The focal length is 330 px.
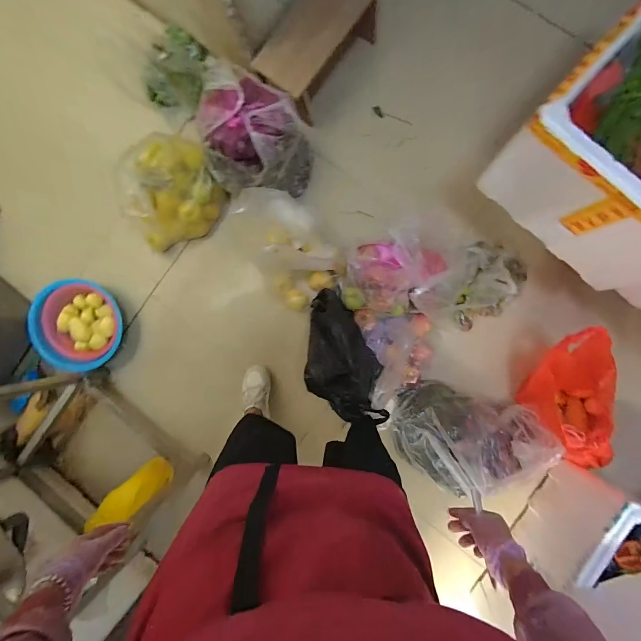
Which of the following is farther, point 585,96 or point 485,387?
point 485,387

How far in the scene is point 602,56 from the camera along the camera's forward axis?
25.67 inches

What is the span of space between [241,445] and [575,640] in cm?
77.7

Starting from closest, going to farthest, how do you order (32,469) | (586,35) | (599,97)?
(599,97), (586,35), (32,469)

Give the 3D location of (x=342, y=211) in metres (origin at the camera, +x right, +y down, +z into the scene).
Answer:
(0.084, -0.411, 1.238)

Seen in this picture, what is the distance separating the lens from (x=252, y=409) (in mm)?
1080

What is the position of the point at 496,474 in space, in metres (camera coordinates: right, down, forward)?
(0.542, 0.474, 1.017)

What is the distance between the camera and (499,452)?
1.036 metres

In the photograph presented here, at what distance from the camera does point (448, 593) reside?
0.872m

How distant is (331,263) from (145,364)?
846mm

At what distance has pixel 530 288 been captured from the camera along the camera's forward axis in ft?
3.781

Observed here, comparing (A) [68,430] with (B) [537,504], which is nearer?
(B) [537,504]

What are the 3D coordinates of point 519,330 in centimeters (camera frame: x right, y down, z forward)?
(71.3, 3.7, 118.1)

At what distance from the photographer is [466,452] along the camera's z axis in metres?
1.012

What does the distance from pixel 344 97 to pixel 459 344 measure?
0.989 m

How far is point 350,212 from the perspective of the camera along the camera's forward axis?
48.73 inches

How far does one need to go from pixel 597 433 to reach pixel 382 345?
68.5 centimetres

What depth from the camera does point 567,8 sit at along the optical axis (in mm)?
1031

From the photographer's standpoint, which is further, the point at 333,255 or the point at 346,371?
the point at 333,255

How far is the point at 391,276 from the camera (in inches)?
39.98

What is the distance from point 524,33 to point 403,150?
1.742ft

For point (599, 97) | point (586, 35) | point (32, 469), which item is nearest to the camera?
point (599, 97)

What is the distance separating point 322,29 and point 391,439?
4.594 feet
